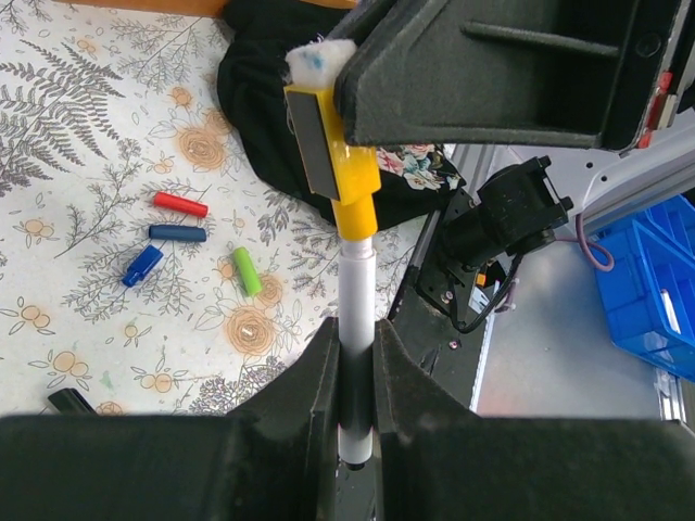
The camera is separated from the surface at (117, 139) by 37.9 cm.
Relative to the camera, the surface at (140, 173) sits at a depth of 37.8 cm.
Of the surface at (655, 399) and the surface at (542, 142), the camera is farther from the surface at (655, 399).
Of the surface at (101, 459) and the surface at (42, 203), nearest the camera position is the surface at (101, 459).
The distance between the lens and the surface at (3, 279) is 29.4 cm.
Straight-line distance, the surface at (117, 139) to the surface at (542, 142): 35.8 cm.
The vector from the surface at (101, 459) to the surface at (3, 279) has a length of 32.7 cm.
